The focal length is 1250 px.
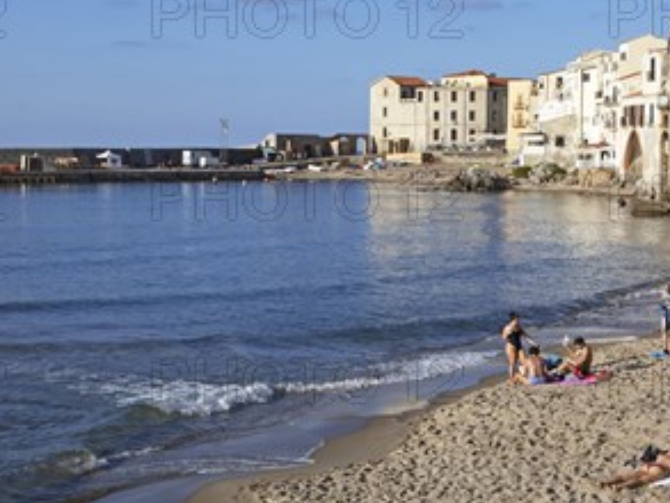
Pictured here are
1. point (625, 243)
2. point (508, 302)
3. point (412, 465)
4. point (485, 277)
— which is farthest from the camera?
point (625, 243)

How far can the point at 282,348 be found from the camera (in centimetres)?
2965

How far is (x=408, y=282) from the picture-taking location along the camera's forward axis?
143ft

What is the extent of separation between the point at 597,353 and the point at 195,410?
8.89 metres

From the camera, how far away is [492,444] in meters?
17.9

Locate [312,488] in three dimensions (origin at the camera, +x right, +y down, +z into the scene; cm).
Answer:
(-30, 316, 1661)

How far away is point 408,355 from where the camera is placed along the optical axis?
94.1ft

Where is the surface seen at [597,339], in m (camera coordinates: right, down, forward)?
(6.26, 2.10, 29.44)

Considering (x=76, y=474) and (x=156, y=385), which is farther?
(x=156, y=385)

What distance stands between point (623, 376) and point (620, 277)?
21.6 m

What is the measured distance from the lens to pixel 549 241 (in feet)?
191

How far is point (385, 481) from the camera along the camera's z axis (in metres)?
16.6

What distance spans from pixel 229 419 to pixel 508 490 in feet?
24.7

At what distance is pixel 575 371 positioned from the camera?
73.0 feet

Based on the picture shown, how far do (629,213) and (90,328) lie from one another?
1856 inches

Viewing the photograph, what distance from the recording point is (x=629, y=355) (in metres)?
24.8

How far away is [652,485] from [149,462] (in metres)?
7.76

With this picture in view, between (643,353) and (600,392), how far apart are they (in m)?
4.55

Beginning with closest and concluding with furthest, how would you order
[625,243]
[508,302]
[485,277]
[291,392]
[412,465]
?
[412,465] → [291,392] → [508,302] → [485,277] → [625,243]

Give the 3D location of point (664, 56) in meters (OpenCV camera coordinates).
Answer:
(21.00, -12.47, 78.86)

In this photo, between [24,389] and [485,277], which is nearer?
[24,389]

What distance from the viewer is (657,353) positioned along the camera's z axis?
79.2 feet

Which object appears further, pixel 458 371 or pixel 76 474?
pixel 458 371
